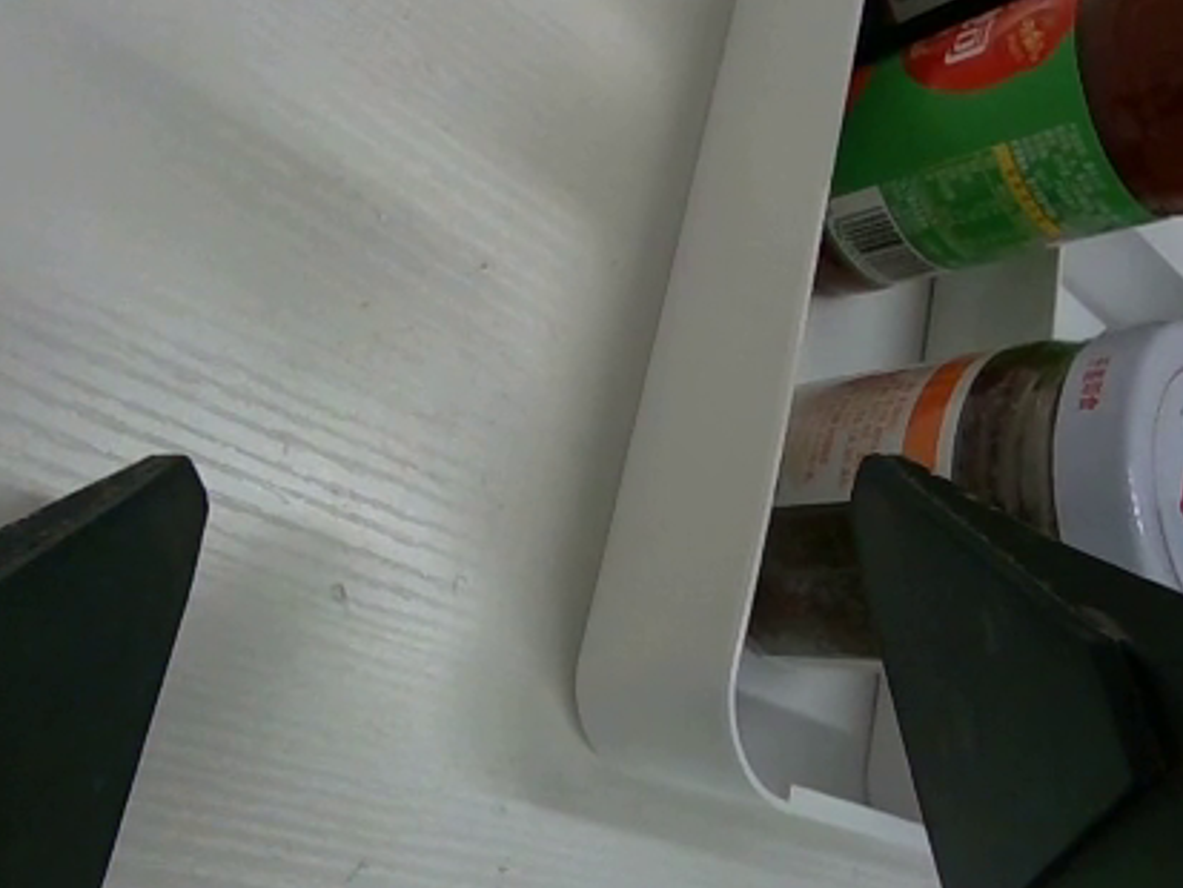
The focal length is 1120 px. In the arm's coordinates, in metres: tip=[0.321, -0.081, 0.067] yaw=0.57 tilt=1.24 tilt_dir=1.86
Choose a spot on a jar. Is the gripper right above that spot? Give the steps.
Jar: pixel (1124, 442)
Going straight down, the gripper lands at: (326, 519)
Offset right in the picture ≈ 0.083 m
Offset up in the picture ≈ 0.009 m
Picture right, in the arm's axes = (cos(yaw), sin(yaw)) = (cos(0.57), sin(0.57)) = (0.842, 0.540)
Picture up, in the arm's axes = (-sin(yaw), cos(yaw)) = (-0.540, 0.842)
Move = offset right × picture right + offset up × picture up = 0.083 × (0.842, 0.540) + 0.009 × (-0.540, 0.842) = (0.065, 0.052) m
Target = tip + move = (0.321, -0.081) + (0.065, 0.052) = (0.386, -0.029) m
Distance to move = √(0.065² + 0.052²) = 0.083 m
Lined up (within 0.02 m)? 0.083 ≥ 0.02, so no
